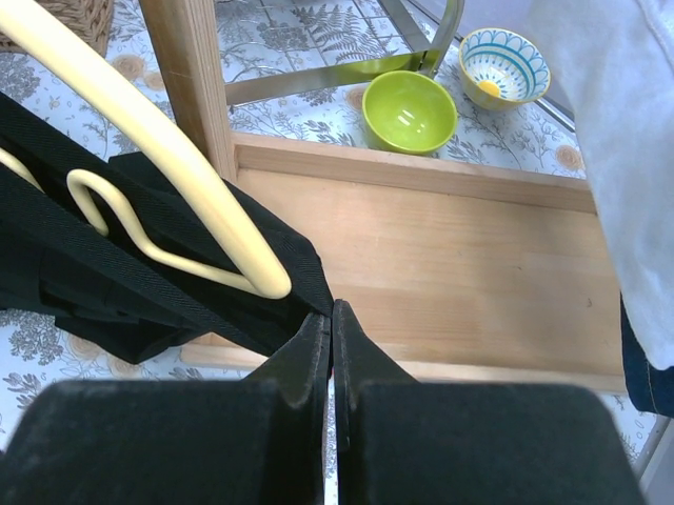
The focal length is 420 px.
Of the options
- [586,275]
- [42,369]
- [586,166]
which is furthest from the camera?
[586,275]

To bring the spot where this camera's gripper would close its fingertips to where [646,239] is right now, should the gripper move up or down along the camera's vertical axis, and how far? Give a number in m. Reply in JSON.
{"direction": "up", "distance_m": 0.029}

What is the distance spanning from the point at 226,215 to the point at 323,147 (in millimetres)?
352

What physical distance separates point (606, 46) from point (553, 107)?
345mm

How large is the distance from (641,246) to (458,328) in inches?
9.21

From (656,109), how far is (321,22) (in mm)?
460

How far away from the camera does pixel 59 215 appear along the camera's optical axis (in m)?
0.125

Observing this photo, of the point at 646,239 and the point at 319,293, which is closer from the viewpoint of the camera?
the point at 319,293

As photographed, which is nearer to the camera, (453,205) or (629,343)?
(629,343)

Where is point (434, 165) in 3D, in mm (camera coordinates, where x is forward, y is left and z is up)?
(452, -106, 100)

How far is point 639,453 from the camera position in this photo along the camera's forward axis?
0.434 meters

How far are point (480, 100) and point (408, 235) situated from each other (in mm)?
210

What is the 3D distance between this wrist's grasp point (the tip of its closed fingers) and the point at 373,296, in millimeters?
295

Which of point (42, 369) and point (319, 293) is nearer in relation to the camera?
point (319, 293)

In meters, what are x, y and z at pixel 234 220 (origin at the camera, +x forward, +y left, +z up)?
(0.106, 0.026, 0.009)

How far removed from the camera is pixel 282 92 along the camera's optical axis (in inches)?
17.43

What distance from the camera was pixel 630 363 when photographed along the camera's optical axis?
25.1 centimetres

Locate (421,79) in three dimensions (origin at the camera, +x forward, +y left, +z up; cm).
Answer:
(48.5, -9.9, 21.0)

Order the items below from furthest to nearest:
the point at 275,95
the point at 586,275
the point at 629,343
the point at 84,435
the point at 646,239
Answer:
the point at 586,275 > the point at 275,95 > the point at 629,343 > the point at 646,239 > the point at 84,435

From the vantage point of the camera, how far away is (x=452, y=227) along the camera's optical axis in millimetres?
483

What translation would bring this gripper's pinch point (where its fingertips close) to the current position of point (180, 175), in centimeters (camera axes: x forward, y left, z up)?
(-5.2, 3.5, 3.8)

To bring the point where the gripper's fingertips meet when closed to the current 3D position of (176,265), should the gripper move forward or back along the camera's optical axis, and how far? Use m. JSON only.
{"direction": "back", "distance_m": 0.018}

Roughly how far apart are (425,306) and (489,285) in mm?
81

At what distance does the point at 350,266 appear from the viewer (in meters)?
0.448

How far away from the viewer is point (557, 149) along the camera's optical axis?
21.90 inches

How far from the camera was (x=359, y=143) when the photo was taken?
511 millimetres

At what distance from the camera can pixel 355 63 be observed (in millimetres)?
449
